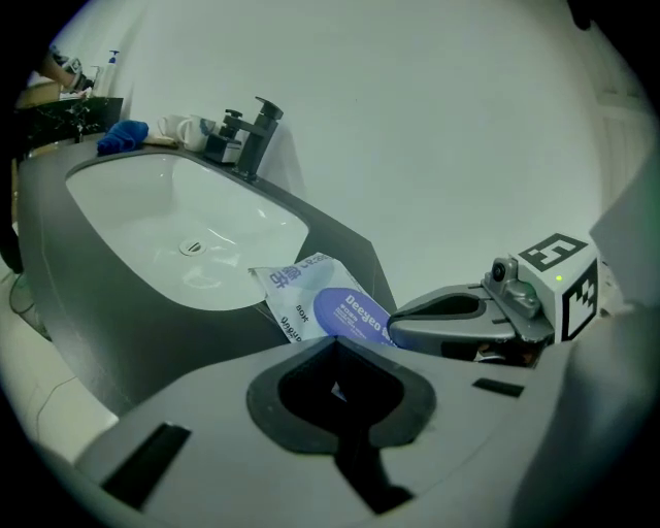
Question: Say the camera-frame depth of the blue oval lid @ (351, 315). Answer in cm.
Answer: About 13.4 cm.

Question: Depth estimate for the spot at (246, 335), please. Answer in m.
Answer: Estimated at 0.099 m.

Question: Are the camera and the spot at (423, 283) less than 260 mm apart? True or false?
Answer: false

